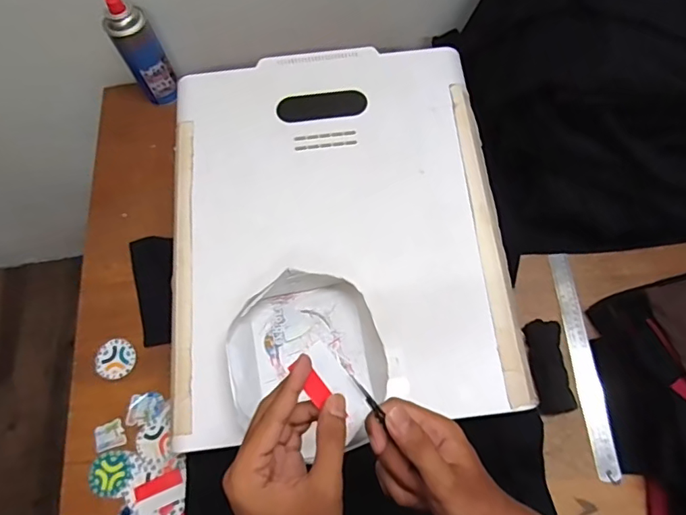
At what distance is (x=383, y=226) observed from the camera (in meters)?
0.628

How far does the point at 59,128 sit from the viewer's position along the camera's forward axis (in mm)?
1707

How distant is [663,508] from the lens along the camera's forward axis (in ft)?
2.040

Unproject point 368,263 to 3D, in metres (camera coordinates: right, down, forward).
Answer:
(0.032, 0.008, 0.613)

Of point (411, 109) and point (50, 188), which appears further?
point (50, 188)

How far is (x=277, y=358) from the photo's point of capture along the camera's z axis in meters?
0.567

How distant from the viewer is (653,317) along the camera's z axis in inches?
24.31

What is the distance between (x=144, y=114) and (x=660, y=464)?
975 mm

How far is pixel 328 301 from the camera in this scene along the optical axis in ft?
1.943

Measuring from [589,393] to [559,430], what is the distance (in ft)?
0.221

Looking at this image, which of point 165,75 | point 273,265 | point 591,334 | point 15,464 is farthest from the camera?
point 15,464

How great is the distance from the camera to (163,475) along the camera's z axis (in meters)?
0.695

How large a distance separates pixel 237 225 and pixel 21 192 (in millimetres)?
1440

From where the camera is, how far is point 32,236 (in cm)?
179.5

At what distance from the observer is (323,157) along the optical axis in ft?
2.184

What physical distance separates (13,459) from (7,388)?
8.34 inches

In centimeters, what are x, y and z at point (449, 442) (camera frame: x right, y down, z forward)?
(8.1, 14.0, 37.8)

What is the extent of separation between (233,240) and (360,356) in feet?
0.703

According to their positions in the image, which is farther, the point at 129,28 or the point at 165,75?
the point at 165,75

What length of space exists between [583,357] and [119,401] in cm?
67.0

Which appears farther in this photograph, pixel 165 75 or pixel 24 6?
pixel 24 6

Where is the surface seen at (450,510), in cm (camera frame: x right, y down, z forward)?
(7.6, 17.8, 35.2)

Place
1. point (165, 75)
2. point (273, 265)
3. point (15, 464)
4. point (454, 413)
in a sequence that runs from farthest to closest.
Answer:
point (15, 464)
point (165, 75)
point (273, 265)
point (454, 413)
